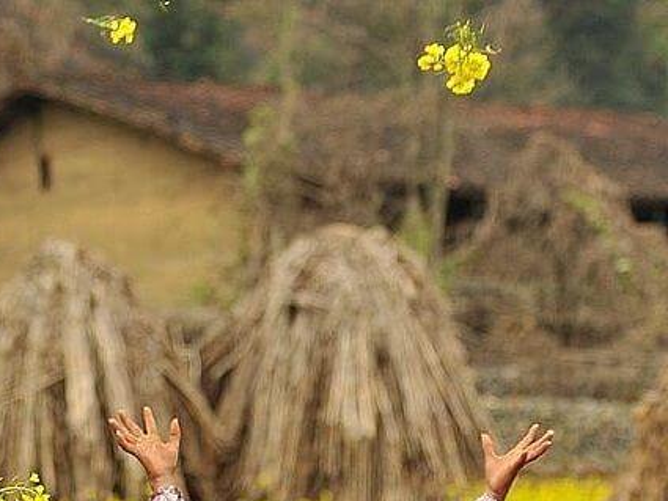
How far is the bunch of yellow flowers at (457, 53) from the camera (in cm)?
1063.3
